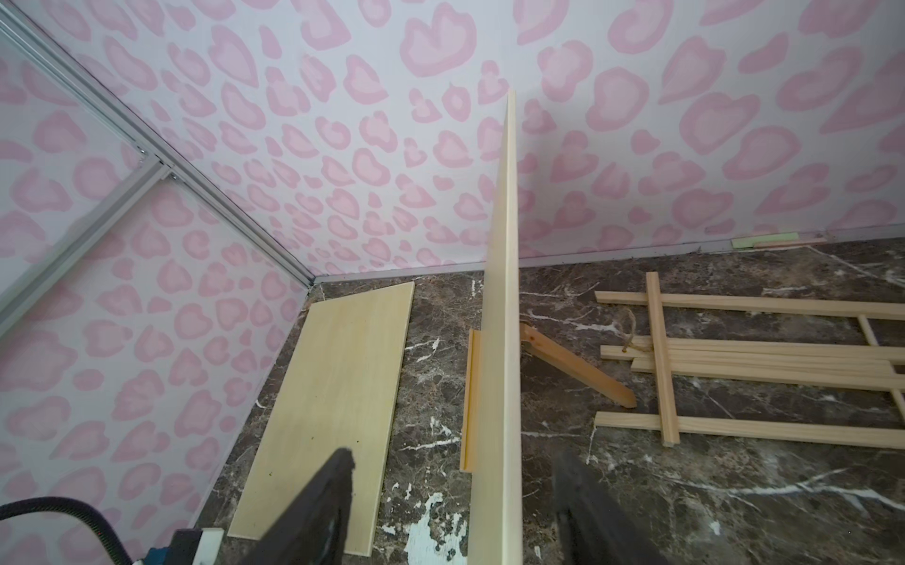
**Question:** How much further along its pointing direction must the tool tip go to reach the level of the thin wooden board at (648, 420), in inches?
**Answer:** About 8.6 in along the axis.

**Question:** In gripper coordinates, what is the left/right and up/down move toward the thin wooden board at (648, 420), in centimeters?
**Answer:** You'd move 24.4 cm to the right and 22.8 cm down.

